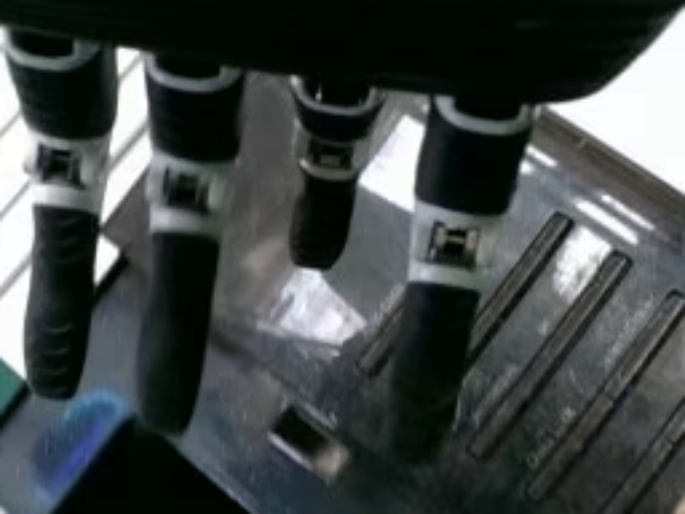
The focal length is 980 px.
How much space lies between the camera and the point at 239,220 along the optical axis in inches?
10.66

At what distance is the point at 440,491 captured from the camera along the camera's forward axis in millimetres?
241

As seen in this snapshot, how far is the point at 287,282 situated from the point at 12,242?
54.9cm

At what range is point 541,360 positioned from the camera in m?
0.24

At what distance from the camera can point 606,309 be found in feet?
0.79

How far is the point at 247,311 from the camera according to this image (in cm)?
26.3

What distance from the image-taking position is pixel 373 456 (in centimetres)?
25.2

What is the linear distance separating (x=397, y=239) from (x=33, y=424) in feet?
0.42

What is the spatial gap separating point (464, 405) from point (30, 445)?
0.14 m

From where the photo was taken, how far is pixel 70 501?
285 mm

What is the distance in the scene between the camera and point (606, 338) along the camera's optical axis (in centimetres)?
24.0

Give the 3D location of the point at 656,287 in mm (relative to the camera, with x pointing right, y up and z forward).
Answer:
(79, -8, 240)

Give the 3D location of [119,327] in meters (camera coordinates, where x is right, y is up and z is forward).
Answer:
(-0.068, -0.022, 0.295)

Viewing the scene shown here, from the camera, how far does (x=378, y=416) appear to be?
0.815 feet

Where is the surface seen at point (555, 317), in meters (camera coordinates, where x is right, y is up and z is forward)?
(0.053, -0.015, 0.244)
